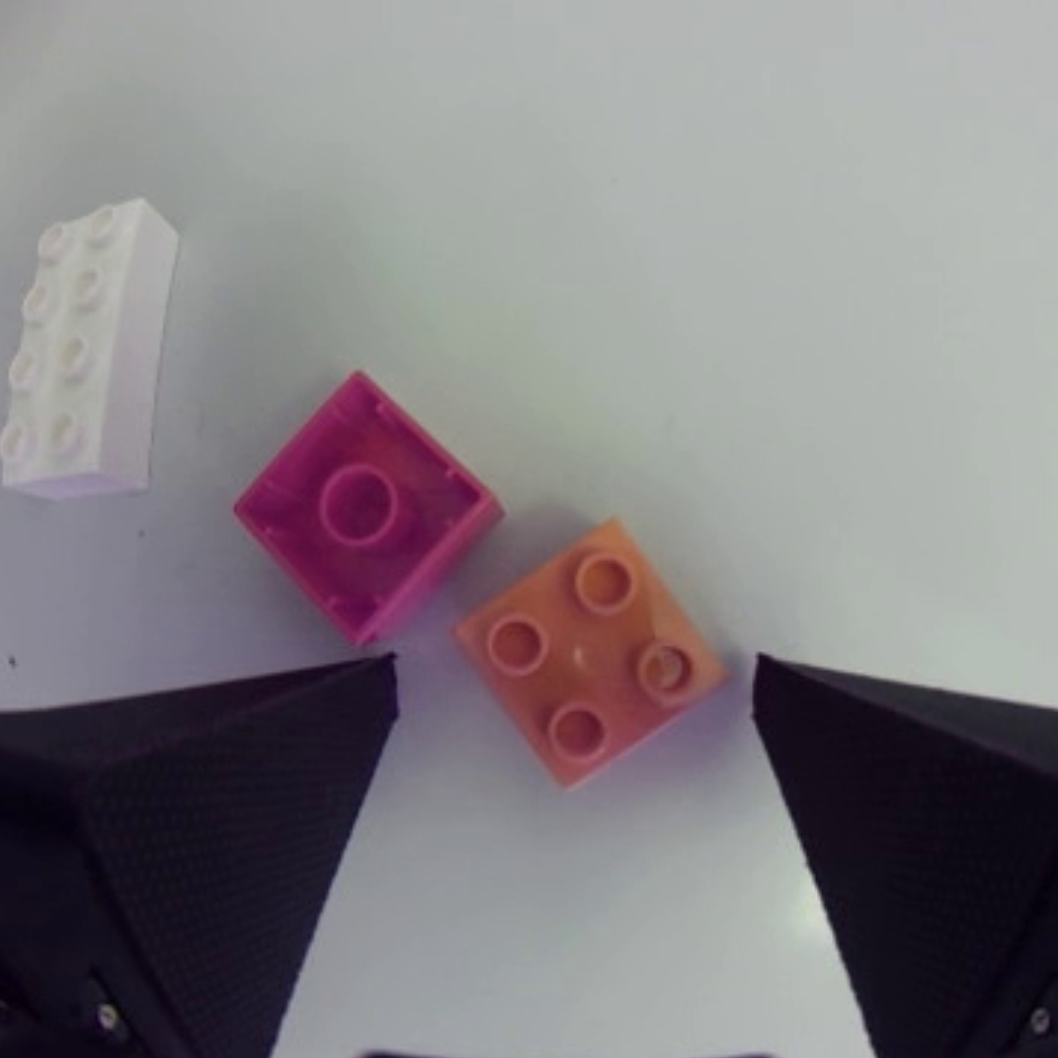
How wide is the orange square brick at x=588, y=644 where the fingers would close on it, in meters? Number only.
0.030

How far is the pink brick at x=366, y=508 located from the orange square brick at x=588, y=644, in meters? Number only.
0.042

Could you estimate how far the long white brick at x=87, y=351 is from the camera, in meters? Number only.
0.105

